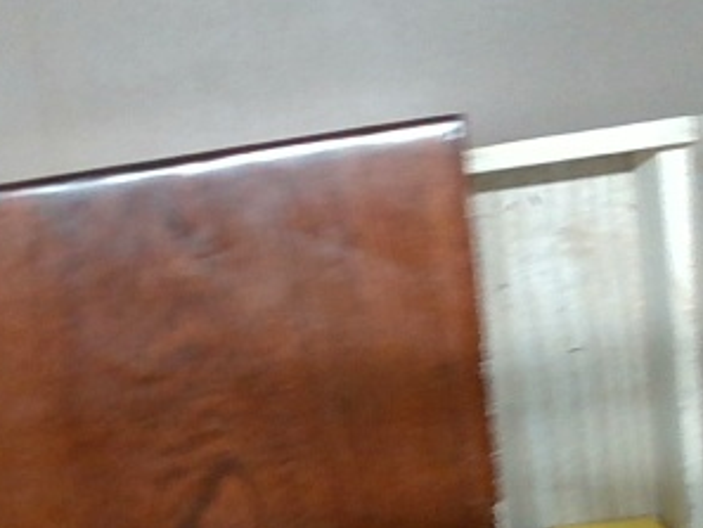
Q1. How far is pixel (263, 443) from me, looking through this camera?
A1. I'd estimate 339 mm.

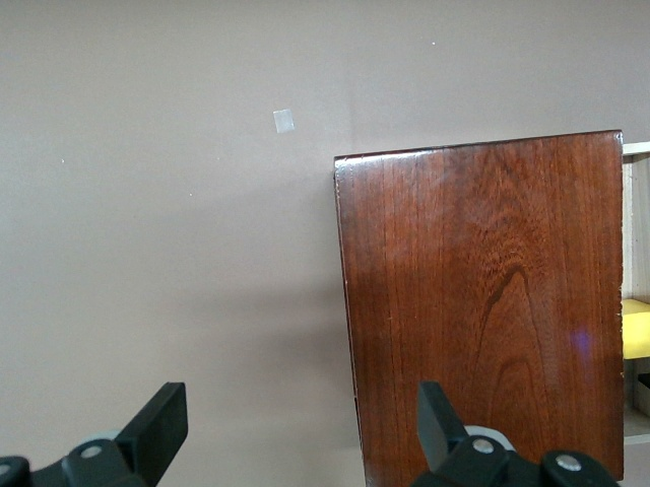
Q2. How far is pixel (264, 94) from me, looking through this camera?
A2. I'd estimate 539 mm.

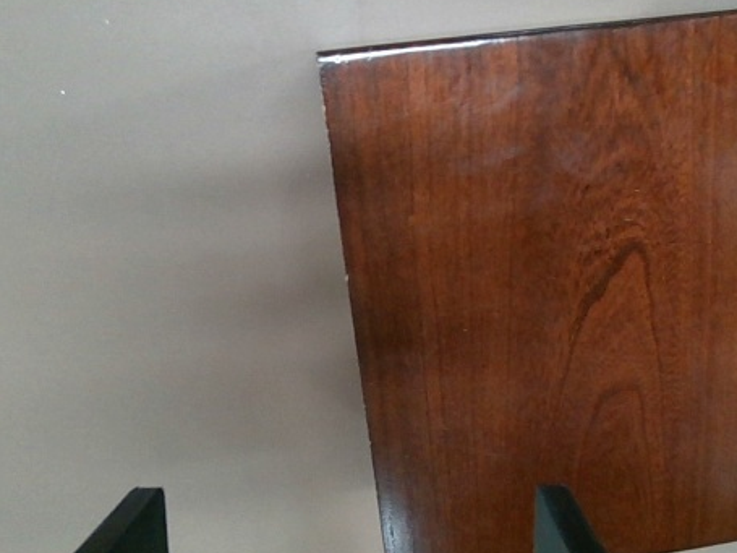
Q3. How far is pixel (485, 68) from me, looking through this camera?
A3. I'd estimate 299 mm.

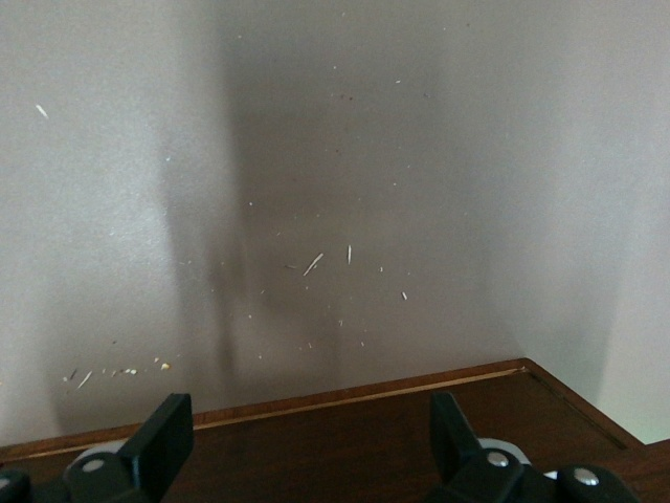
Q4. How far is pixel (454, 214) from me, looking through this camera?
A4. I'd estimate 255 mm.

